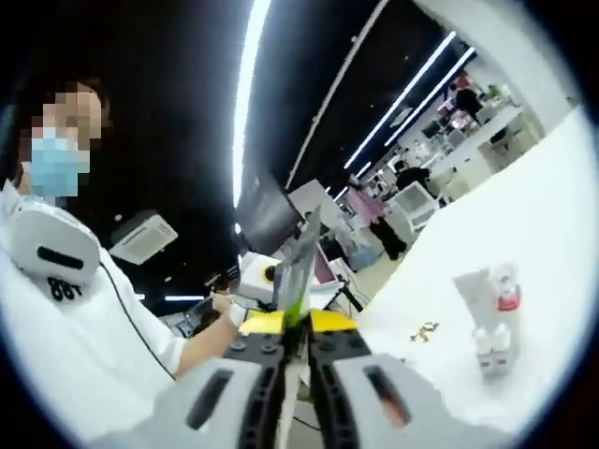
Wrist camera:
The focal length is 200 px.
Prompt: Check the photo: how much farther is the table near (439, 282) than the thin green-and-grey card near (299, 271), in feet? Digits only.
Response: 1.2

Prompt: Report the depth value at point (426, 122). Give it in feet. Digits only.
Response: 12.1

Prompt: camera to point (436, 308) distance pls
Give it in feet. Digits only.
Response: 1.3

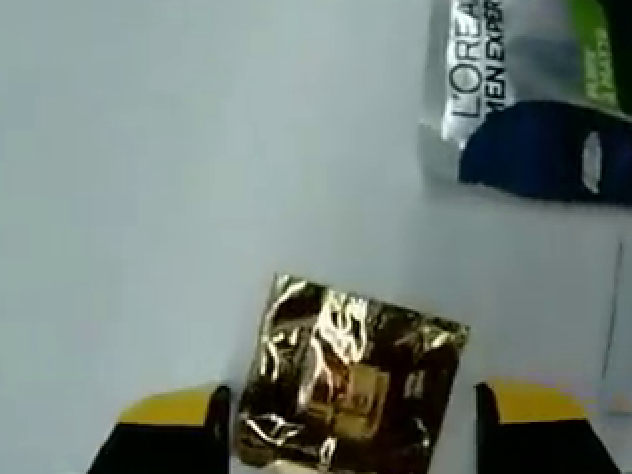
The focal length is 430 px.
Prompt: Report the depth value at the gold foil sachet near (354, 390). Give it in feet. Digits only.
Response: 0.4

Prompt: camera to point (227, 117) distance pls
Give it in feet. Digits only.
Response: 0.5

